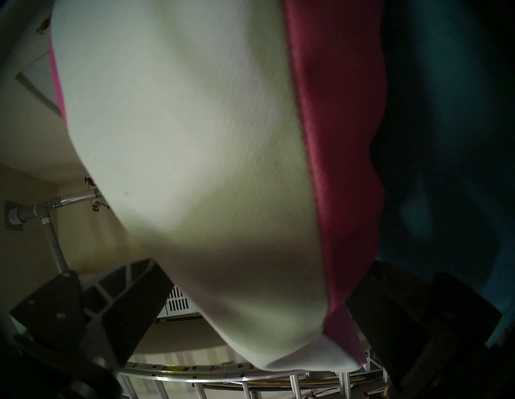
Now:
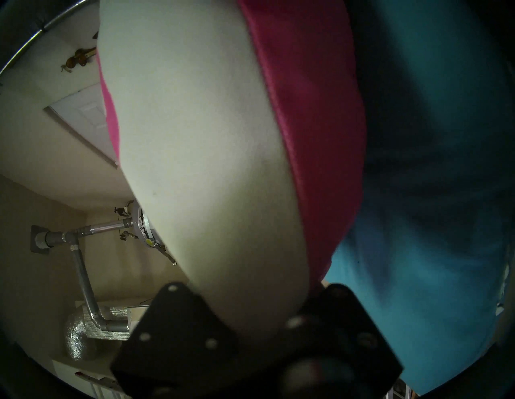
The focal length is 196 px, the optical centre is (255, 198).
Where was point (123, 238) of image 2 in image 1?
[95, 209]
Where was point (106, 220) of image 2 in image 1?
[77, 191]
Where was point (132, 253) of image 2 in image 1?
[106, 224]
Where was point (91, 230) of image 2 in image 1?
[62, 202]
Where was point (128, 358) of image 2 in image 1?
on the gripper
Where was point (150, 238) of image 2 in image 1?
hidden
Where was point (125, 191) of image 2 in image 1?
hidden
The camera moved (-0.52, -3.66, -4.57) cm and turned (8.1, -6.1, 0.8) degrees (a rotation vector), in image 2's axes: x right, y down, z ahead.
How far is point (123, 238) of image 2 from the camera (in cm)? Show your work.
In image 1: (95, 209)
Lens distortion: too large to triangulate
Depth by eye: about 223.3 cm
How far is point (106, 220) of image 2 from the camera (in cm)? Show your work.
In image 1: (77, 191)
Lens distortion: too large to triangulate
Depth by eye: about 233.2 cm
